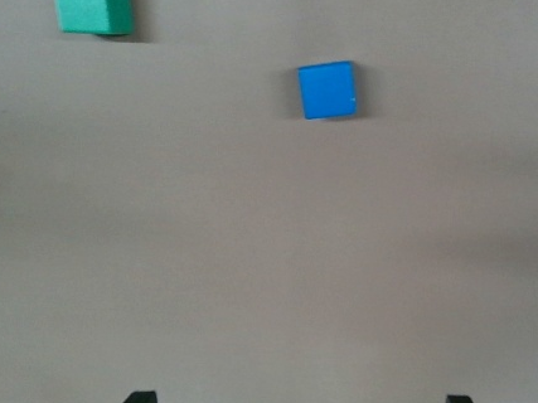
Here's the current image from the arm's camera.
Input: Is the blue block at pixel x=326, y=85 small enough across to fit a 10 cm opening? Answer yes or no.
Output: yes
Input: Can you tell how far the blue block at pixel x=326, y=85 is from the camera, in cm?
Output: 46.6
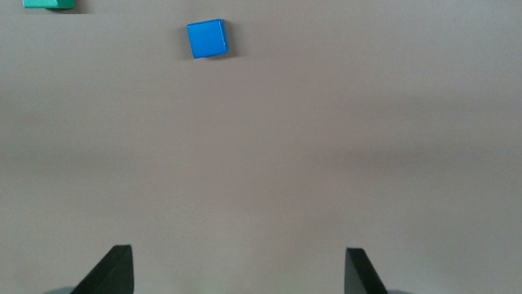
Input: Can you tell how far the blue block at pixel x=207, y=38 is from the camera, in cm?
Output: 52.4
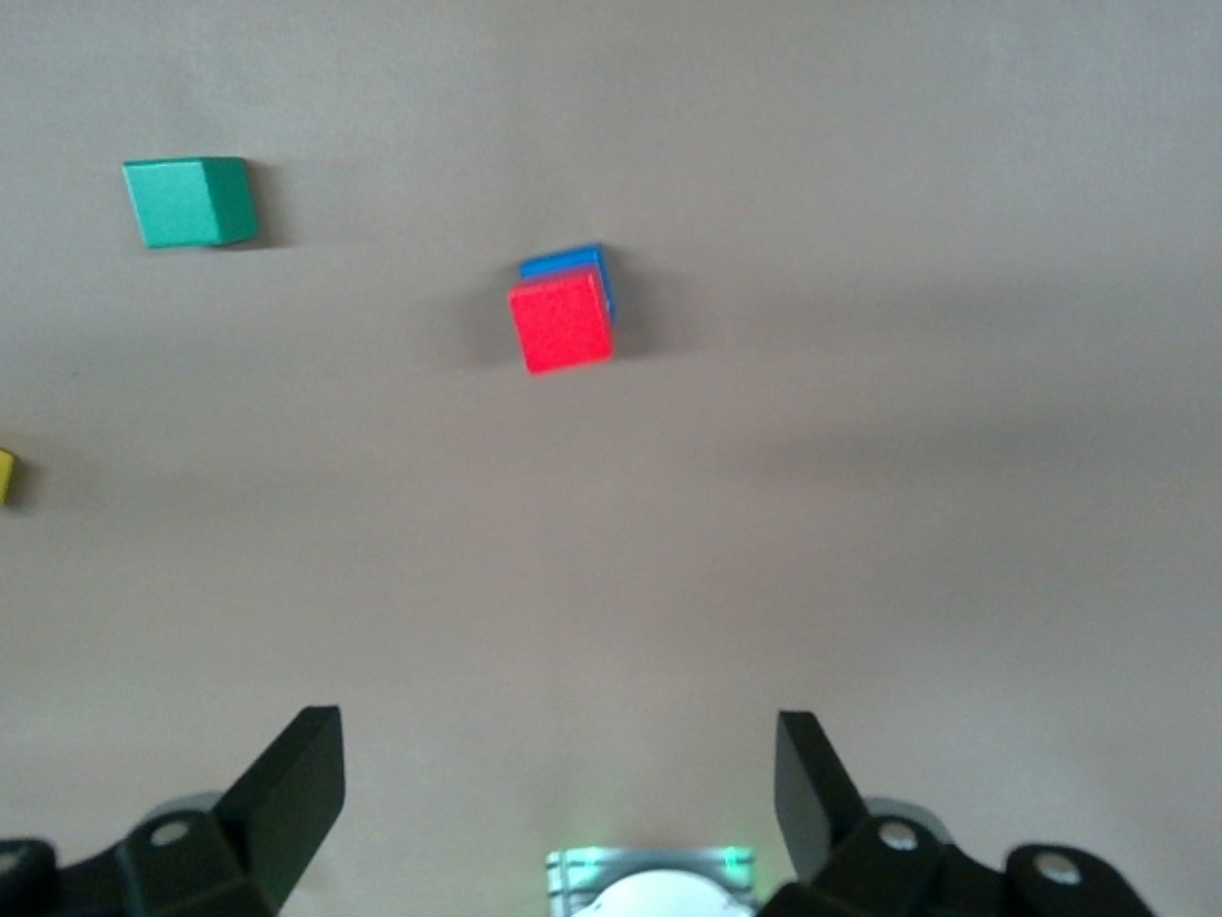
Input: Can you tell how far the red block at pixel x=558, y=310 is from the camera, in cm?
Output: 41.4
